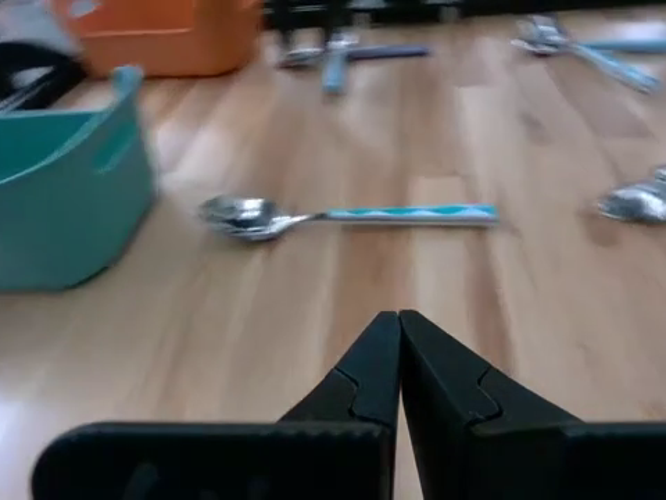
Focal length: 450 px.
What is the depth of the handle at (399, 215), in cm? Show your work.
Real span: about 10.5 cm
Edges: (323, 215), (497, 215)
Span in pixels = 497 - 323 = 174 px
Distance = focal length * real span / span in pixels = 450 * 10.5 / 174 = 27.2 cm
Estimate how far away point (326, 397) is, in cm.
6.3
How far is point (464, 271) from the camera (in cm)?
24.4
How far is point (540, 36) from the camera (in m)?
0.464
